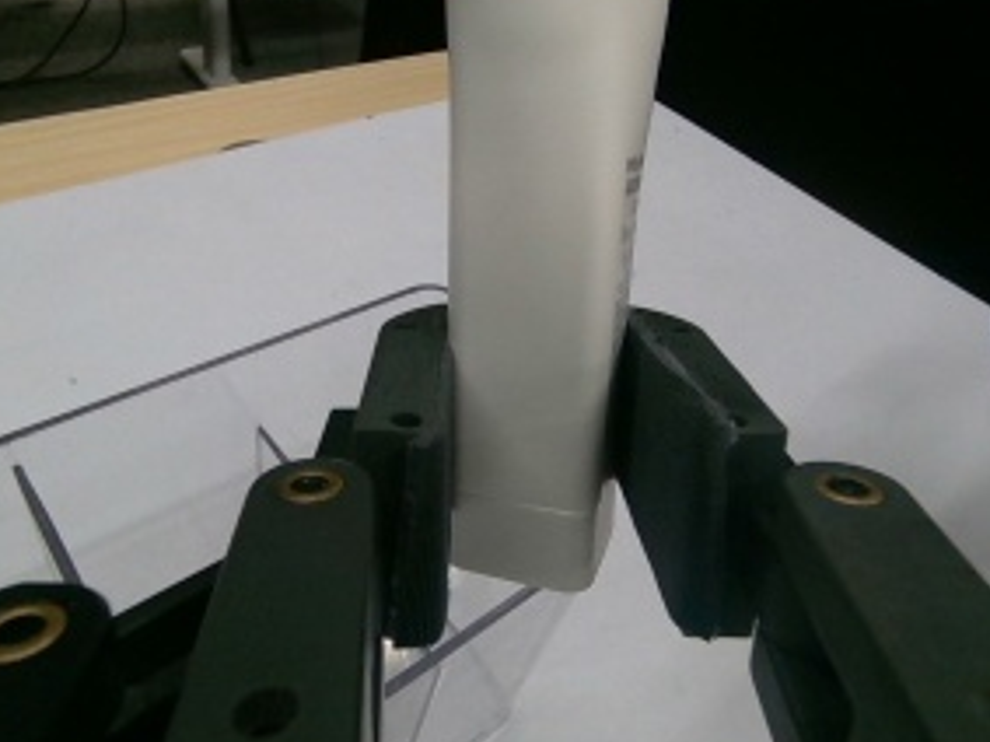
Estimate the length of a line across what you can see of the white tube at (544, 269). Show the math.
Physical size ≈ 2.2 cm
Edge pixels: (453, 269), (627, 269)
Size in pixels = 627 - 453 = 174 px
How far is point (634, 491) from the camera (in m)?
0.099
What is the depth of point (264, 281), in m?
0.295
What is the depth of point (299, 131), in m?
0.413
